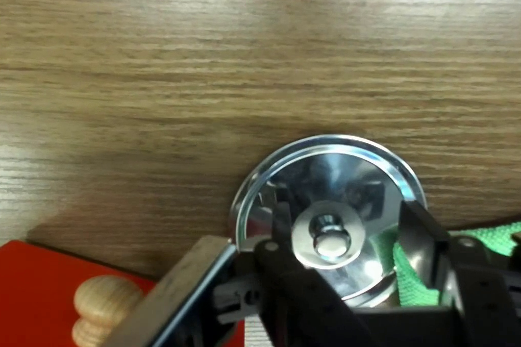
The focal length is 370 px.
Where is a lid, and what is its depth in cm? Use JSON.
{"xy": [342, 180], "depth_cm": 17.1}
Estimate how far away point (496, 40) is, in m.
0.165
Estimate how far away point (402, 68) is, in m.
0.167
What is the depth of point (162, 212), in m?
0.181
